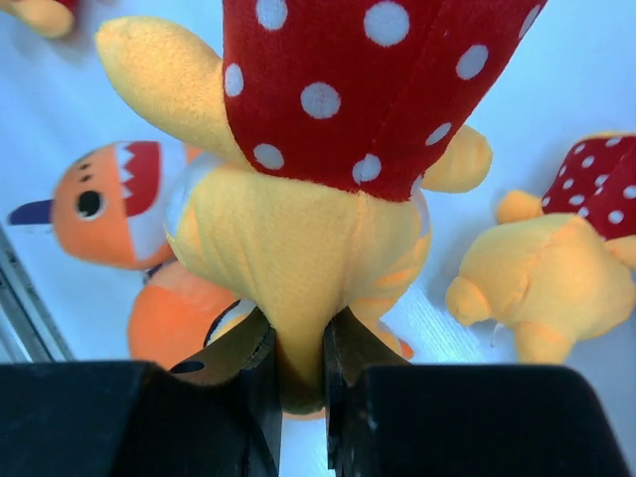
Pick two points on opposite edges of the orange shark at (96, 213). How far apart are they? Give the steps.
Actual size ≈ 9.5 cm
Opposite edges: (84, 259), (117, 142)
Apparent size = √((117 − 84)² + (259 − 142)²) = 122 px
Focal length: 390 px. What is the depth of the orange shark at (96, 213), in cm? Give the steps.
Depth = focal length × actual size ÷ apparent size = 390 × 9.5 ÷ 122 = 30.4 cm
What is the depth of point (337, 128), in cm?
8.8
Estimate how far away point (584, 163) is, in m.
0.297
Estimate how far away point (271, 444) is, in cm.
7.5
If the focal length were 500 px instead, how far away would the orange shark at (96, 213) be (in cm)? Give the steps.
Depth = focal length × actual size ÷ apparent size = 500 × 9.5 ÷ 122 = 38.9 cm
